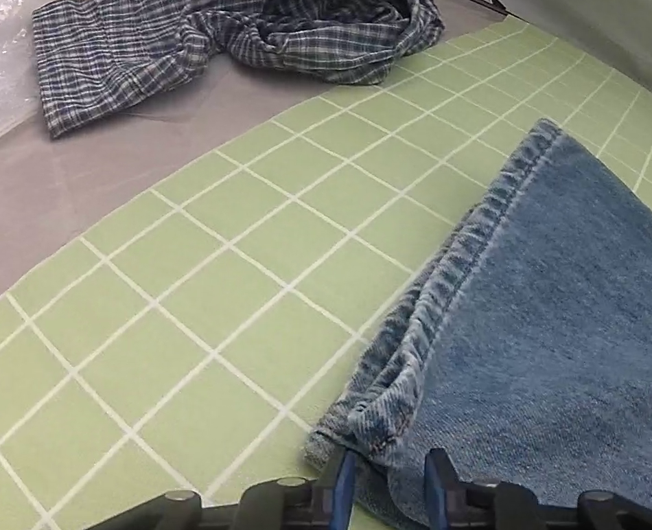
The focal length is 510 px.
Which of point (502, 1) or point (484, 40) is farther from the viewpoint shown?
point (502, 1)

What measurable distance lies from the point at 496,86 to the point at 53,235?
351 millimetres

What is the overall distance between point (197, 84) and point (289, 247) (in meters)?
0.172

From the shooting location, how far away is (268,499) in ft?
0.297

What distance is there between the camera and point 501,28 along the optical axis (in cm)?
51.6

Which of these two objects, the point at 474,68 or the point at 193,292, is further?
the point at 474,68

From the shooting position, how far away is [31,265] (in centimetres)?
22.6

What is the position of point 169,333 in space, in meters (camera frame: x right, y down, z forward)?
(-0.067, 0.027, 0.209)

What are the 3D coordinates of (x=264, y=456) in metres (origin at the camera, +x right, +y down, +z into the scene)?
(-0.024, 0.069, 0.178)

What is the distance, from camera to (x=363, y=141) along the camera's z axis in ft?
1.033

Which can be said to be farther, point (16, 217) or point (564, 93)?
point (564, 93)

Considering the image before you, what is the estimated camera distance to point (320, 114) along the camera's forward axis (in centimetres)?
33.1

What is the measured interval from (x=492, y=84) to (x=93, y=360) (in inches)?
14.55

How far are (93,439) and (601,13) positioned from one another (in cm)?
60.6

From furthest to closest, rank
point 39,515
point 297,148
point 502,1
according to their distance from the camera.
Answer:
point 502,1 > point 297,148 > point 39,515

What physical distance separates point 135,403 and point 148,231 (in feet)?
0.308

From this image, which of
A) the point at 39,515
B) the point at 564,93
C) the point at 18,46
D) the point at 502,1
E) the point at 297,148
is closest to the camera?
the point at 39,515

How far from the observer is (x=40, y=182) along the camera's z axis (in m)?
0.267

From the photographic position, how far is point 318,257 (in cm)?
24.5

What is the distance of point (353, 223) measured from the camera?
0.863ft

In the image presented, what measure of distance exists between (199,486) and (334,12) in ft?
1.122

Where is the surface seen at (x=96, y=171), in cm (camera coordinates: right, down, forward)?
(-13.3, -5.7, 27.4)

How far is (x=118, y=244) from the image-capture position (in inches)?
9.43
